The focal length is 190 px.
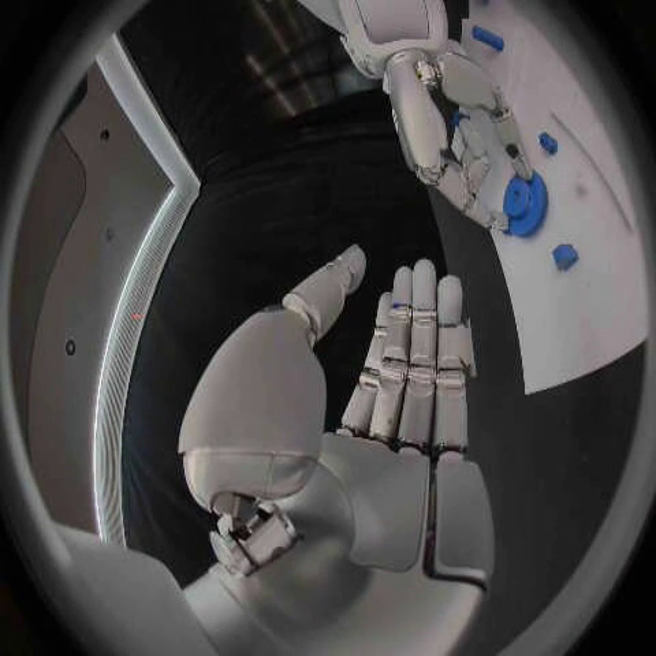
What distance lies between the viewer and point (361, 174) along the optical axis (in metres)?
0.864

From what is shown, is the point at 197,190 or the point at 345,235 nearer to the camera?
the point at 345,235

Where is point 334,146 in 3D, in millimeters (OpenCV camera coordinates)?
(24, -941, 999)

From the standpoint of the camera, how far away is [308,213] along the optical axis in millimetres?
851

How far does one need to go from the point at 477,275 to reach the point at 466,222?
0.296ft

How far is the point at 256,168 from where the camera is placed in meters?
1.128

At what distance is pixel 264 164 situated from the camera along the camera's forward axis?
44.06 inches

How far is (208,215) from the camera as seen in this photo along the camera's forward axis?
1103 mm

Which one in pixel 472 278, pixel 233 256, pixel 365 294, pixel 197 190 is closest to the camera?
pixel 472 278

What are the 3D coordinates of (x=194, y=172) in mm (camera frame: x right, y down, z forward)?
(-1188, -1084, 1155)

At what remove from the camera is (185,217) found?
1.244 meters

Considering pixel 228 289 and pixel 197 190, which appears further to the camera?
pixel 197 190

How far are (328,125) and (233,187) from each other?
2.536ft

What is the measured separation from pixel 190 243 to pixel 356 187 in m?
1.143

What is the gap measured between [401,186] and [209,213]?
4.205 feet

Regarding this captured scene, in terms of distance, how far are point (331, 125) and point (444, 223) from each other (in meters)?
1.093

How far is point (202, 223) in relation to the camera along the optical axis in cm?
108.9

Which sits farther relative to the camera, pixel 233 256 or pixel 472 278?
pixel 233 256

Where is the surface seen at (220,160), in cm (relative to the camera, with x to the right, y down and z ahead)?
(-88.8, -108.1, 112.1)

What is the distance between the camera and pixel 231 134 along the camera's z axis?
0.972m

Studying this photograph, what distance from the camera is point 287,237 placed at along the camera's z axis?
831mm

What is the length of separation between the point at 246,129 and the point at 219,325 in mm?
1150

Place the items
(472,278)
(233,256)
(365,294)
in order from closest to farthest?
(472,278) < (365,294) < (233,256)
